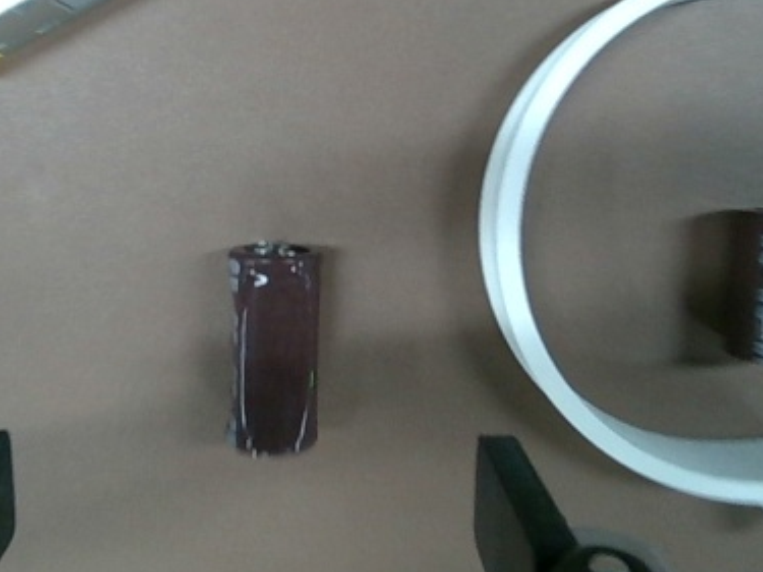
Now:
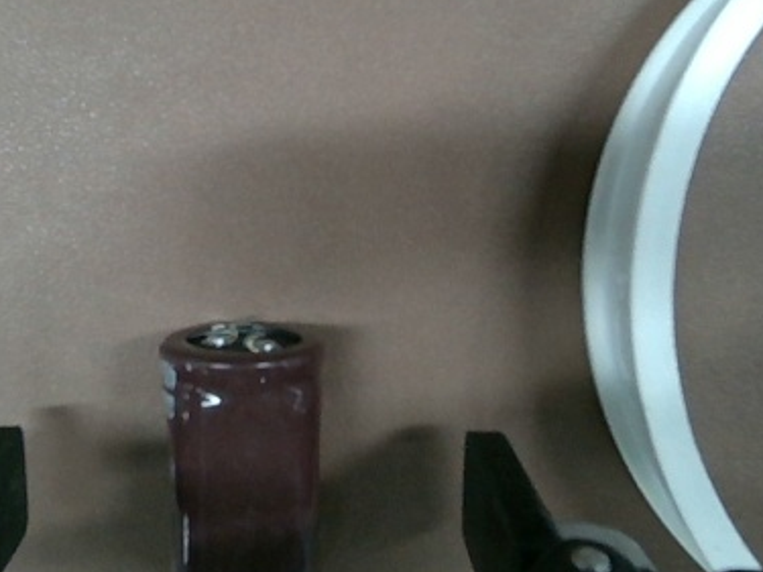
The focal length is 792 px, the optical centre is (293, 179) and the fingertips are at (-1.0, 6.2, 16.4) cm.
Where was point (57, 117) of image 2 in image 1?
[164, 116]
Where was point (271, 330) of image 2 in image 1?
[292, 246]
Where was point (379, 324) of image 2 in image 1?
[356, 247]
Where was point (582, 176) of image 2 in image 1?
[480, 161]
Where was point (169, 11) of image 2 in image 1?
[234, 53]
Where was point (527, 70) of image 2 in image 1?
[450, 94]
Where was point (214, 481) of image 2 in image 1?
[260, 326]
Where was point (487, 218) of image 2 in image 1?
[423, 185]
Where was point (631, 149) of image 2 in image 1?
[504, 147]
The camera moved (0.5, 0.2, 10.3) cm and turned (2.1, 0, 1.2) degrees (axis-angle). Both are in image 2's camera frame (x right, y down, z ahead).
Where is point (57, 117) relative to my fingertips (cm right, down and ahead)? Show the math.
Match in image 1: (164, 116)
Lens distortion: small
Without the rotation = (164, 116) rotated by (-2.1, 0, -1.2) degrees = (163, 148)
Parallax in x = 163 - 57 = 106 px
Pixels from centre = 163 - 293 = -130 px
Depth = (focal length · move right - pixels from centre · move ahead) / parallax = (792 · 0.5 - (-130) · 10.3) / 106 = (396 - (-1339)) / 106 = 1735 / 106 = 16.4 cm
Right of the camera = (x - centre x) · depth / focal length = (57 - 293) · 16.4 / 792 = -4.9 cm
Down from the camera = (y - centre y) · depth / focal length = (117 - 179) · 16.4 / 792 = -1.3 cm
Offset = (right, down, depth) - fingertips = (-4.9, -1.3, 16.4) - (-1.0, 6.2, 16.4) = (-3.9, -7.5, 0.0) cm
Between the fingers? no
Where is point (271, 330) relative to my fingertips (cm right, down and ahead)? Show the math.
Match in image 1: (292, 246)
Lens distortion: small
Without the rotation = (292, 246) rotated by (-2.1, 0, -1.2) degrees = (294, 275)
Parallax in y = 275 - 330 = -55 px
Pixels from centre = 275 - 179 = 96 px
Depth = (focal length · move down - pixels from centre · move ahead) / parallax = (792 · 0.2 - 96 · 10.3) / (-55) = (158.4 - 988.8) / (-55) = -830.4 / (-55) = 15.1 cm
Right of the camera = (x - centre x) · depth / focal length = (271 - 293) · 15.1 / 792 = -0.4 cm
Down from the camera = (y - centre y) · depth / focal length = (330 - 179) · 15.1 / 792 = 2.9 cm
Offset = (right, down, depth) - fingertips = (-0.4, 2.9, 15.1) - (-1.0, 6.2, 16.4) = (0.6, -3.3, -1.3) cm
Between the fingers? no
